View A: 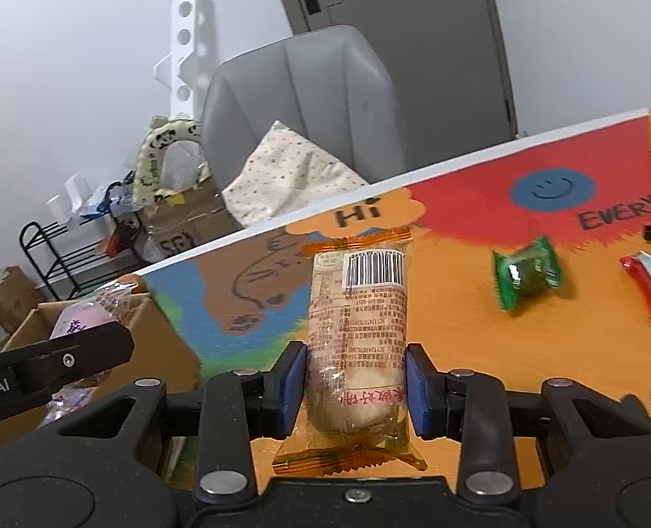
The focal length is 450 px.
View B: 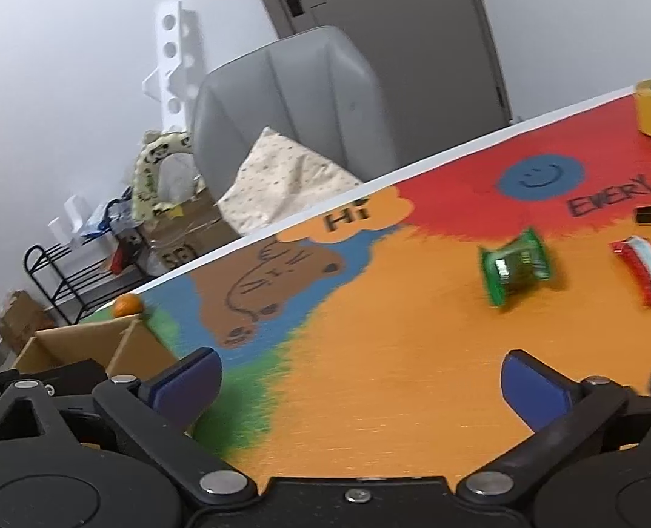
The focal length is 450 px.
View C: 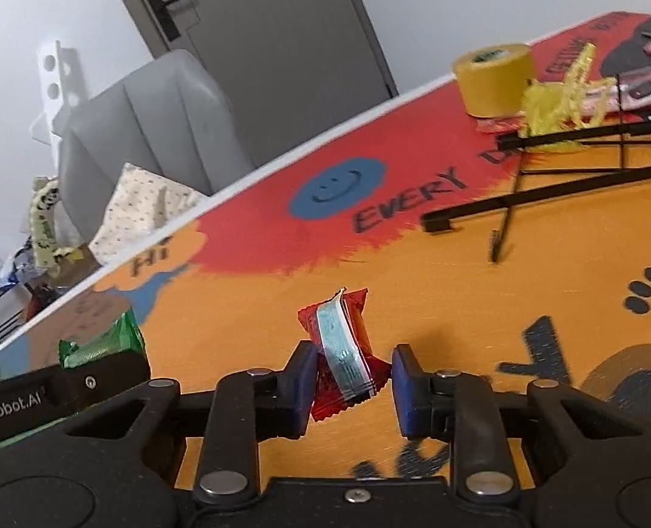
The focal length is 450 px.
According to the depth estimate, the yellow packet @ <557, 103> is 31 centimeters from the camera.
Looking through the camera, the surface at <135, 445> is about 7 centimeters away.
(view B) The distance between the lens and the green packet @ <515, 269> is 31 centimeters.
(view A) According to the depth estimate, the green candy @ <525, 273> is 31 centimeters from the camera.
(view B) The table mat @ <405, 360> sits 32 centimeters from the camera.
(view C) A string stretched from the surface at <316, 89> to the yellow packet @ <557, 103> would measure 170 centimeters.
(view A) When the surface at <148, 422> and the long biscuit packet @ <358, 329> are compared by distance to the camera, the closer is the surface at <148, 422>.
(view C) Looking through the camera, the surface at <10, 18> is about 132 centimeters away.
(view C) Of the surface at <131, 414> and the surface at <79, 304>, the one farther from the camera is the surface at <79, 304>.
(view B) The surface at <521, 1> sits 131 centimeters from the camera.
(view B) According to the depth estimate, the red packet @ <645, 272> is 26 centimeters from the camera.
